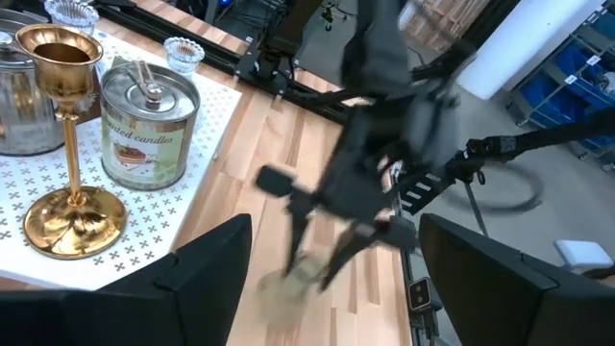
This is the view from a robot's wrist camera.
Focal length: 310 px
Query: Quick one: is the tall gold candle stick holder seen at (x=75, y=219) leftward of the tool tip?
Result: Yes
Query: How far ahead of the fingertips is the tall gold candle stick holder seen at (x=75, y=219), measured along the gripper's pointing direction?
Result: About 0.121m
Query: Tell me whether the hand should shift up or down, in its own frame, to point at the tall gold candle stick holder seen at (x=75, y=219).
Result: Down
